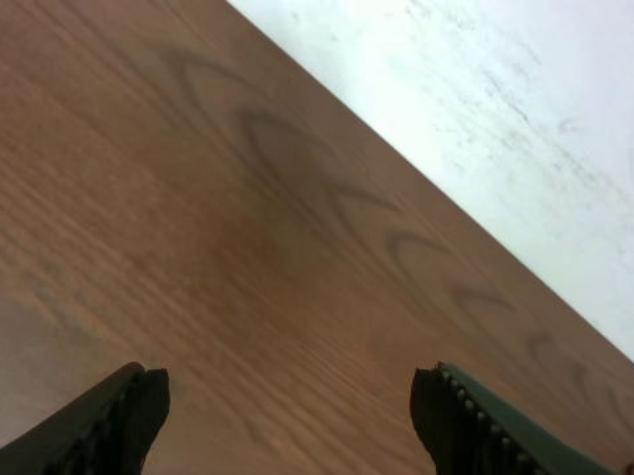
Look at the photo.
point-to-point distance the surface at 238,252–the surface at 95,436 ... 321mm.
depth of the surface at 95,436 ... 69mm.
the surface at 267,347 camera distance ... 380mm.
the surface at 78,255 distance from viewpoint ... 320mm.
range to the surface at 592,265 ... 538mm.
